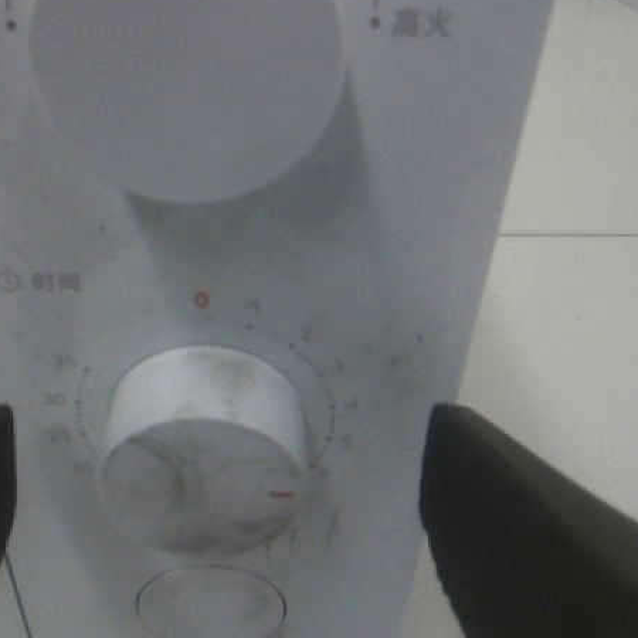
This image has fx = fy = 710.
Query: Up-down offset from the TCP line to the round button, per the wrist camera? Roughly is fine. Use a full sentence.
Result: The gripper's vertical error to the round button, expressed in its own frame, is 6 centimetres down.
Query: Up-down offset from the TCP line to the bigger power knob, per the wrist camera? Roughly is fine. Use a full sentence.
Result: The gripper's vertical error to the bigger power knob, expressed in its own frame, is 6 centimetres up.
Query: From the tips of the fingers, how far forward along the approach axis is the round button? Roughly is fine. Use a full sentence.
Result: In the gripper's forward direction, the gap from the tips to the round button measures 3 centimetres.
